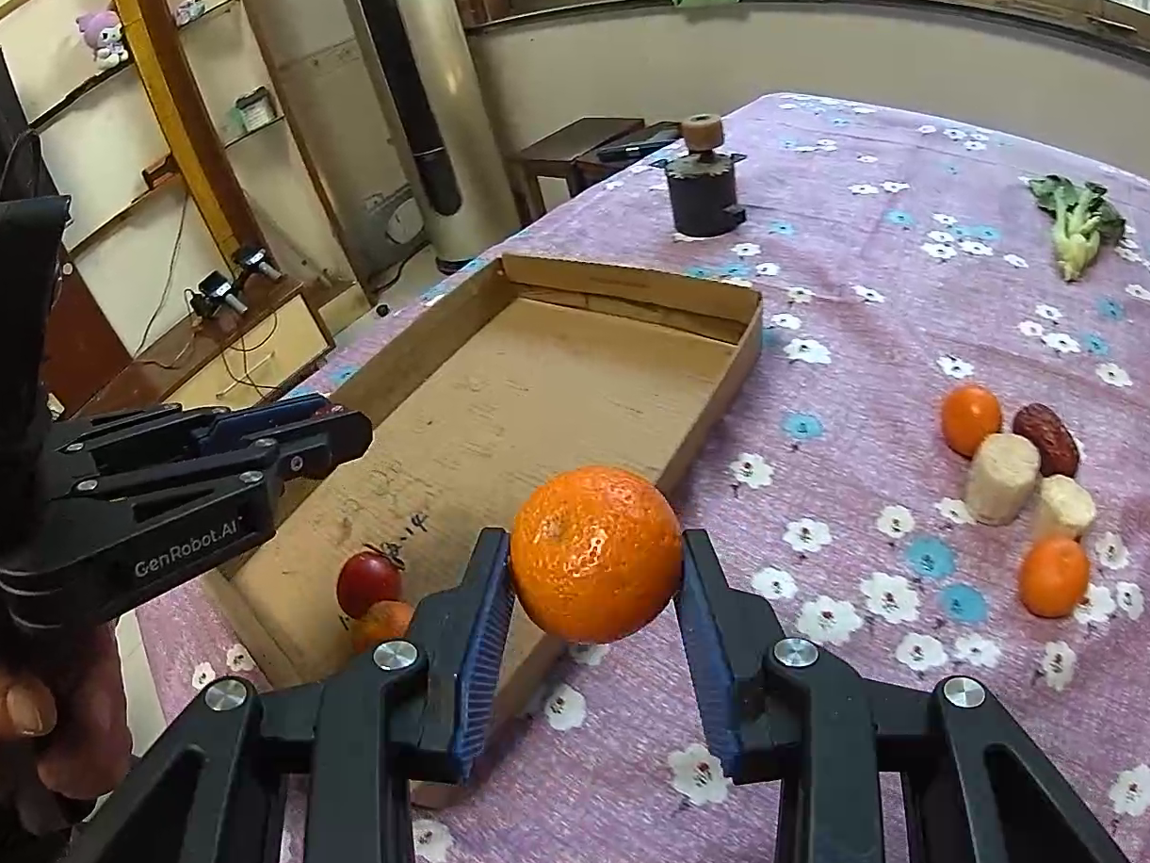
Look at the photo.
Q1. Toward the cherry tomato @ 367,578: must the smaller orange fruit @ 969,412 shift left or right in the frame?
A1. left

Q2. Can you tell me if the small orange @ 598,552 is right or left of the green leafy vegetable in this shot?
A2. left

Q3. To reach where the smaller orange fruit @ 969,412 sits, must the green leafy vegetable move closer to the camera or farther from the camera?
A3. closer

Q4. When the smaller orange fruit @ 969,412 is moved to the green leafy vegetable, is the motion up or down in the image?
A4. up

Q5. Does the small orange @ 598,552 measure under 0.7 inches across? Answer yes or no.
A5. no

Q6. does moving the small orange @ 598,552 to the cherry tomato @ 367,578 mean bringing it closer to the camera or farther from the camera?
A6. farther

